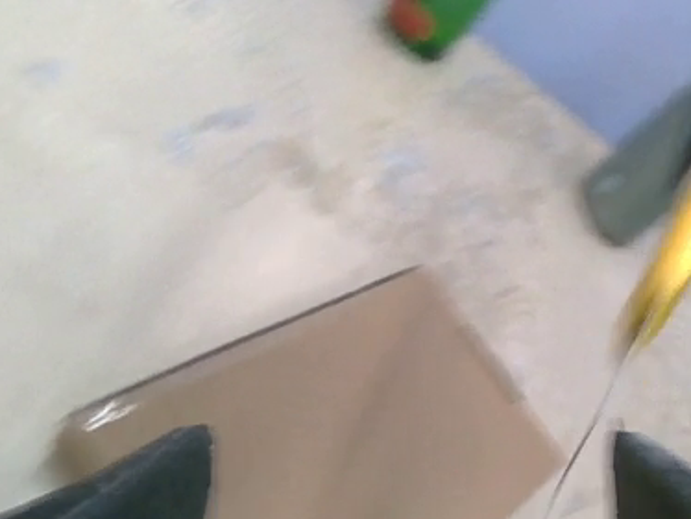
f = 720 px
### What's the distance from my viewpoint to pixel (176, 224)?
37.1 centimetres

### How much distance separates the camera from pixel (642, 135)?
54.5 centimetres

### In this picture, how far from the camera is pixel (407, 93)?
53.9 centimetres

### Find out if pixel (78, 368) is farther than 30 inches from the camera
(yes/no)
no

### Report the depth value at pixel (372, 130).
49.3 centimetres

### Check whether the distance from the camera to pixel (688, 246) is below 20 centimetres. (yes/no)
yes

